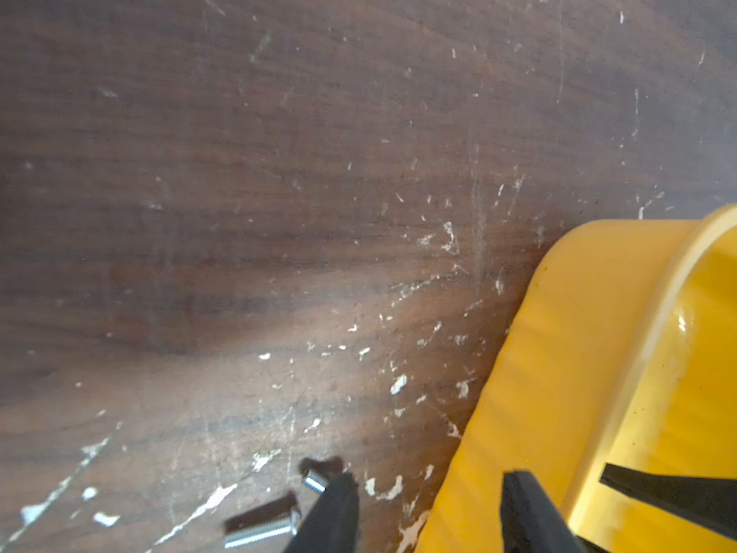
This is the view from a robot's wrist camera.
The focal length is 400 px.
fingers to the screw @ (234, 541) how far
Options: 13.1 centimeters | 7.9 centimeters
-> 7.9 centimeters
